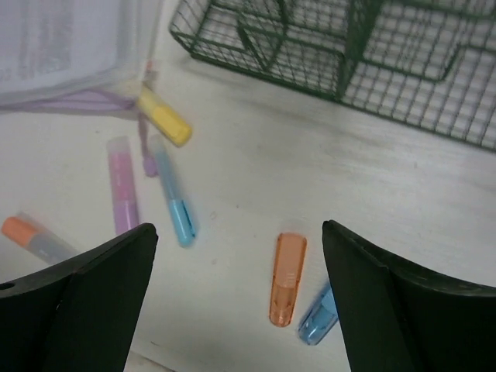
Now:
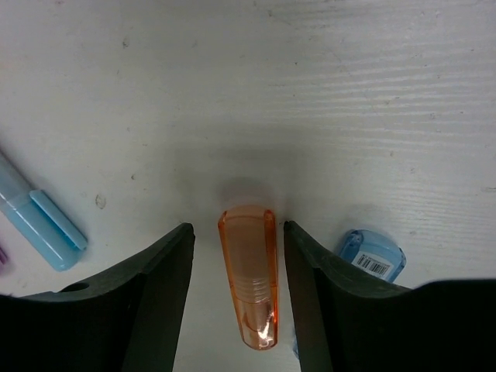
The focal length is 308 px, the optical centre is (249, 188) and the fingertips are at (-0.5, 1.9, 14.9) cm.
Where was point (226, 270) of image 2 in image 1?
[274, 263]
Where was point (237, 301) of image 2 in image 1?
[275, 286]
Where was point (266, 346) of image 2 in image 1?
[281, 323]
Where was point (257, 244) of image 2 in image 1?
[296, 252]
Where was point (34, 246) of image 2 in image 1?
[174, 226]
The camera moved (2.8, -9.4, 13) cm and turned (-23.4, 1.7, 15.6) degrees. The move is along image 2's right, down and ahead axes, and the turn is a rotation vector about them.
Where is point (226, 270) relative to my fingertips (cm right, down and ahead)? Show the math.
In image 1: (274, 263)
Lens distortion: small
With the camera's turn undone = (274, 263) rotated by (23.4, -1.7, -15.6) degrees = (266, 129)
Shift in y = 129 - 270 = -141 px
Pixels from centre = 129 - 188 = -59 px
Depth = (focal length * move down - pixels from centre * move ahead) / shift = (308 * (-9.4) - (-59) * 13) / (-141) = (-2895.2 - (-767)) / (-141) = -2128.2 / (-141) = 15.1 cm
Right of the camera = (x - centre x) * depth / focal length = (226 - 249) * 15.1 / 308 = -1.1 cm
Down from the camera = (y - centre y) * depth / focal length = (270 - 188) * 15.1 / 308 = 4.0 cm
From the fingertips = (right, down, depth) - fingertips = (-1.1, 4.0, 15.1) - (-0.5, 1.9, 14.9) = (-0.6, 2.1, 0.2) cm
Between the fingers? maybe
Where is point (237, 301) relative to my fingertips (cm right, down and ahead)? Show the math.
In image 1: (275, 286)
Lens distortion: small
With the camera's turn undone = (275, 286) rotated by (23.4, -1.7, -15.6) degrees = (273, 150)
Shift in y = 150 - 301 = -151 px
Pixels from centre = 150 - 188 = -38 px
Depth = (focal length * move down - pixels from centre * move ahead) / shift = (308 * (-9.4) - (-38) * 13) / (-151) = (-2895.2 - (-494)) / (-151) = -2401.2 / (-151) = 15.9 cm
Right of the camera = (x - centre x) * depth / focal length = (237 - 249) * 15.9 / 308 = -0.6 cm
Down from the camera = (y - centre y) * depth / focal length = (301 - 188) * 15.9 / 308 = 5.8 cm
From the fingertips = (right, down, depth) - fingertips = (-0.6, 5.8, 15.9) - (-0.5, 1.9, 14.9) = (-0.1, 3.9, 1.0) cm
Between the fingers? no
